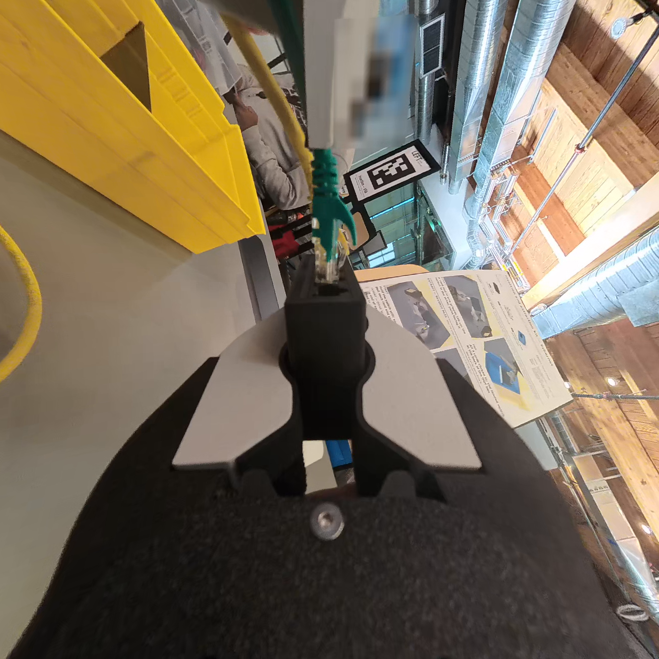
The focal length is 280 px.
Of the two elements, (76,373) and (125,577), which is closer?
(125,577)

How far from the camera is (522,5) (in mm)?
2381

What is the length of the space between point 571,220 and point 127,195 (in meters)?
4.86

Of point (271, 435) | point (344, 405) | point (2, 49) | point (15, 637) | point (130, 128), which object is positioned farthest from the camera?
point (130, 128)

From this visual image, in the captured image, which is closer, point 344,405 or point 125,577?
point 125,577

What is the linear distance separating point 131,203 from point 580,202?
4.69 metres

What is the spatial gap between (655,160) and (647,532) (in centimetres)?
505.0

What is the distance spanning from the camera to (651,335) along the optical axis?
307.2 cm

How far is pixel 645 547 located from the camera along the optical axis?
4.06 m

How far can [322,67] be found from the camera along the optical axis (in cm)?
6.5

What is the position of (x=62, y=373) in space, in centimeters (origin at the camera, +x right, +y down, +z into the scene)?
(-18.1, 3.0, 18.8)

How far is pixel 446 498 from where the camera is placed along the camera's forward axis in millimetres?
56

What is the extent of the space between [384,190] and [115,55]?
0.82m

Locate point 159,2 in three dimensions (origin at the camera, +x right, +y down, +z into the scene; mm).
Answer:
(-349, -669, 567)

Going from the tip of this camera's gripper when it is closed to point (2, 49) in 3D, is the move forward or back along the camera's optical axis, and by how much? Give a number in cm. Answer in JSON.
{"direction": "forward", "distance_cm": 2.2}

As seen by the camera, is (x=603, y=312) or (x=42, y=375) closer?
(x=42, y=375)

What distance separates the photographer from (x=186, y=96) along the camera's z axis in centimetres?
37.1

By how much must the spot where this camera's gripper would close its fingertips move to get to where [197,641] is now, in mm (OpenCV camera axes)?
(-17, 52, -106)

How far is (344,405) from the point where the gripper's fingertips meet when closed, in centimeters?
6.2

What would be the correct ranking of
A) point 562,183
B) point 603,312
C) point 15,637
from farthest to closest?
point 562,183 → point 603,312 → point 15,637

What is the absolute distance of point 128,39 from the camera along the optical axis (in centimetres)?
29.9

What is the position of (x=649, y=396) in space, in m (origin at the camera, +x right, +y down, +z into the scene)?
(2.986, 0.629, 2.580)

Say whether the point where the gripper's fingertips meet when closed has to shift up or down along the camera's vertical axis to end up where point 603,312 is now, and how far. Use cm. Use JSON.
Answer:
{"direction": "up", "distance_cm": 13.6}

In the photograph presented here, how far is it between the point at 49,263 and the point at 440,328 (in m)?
0.47

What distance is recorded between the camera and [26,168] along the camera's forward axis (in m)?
0.21

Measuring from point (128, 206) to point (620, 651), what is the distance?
1.278 feet

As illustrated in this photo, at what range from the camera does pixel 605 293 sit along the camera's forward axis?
232.1cm
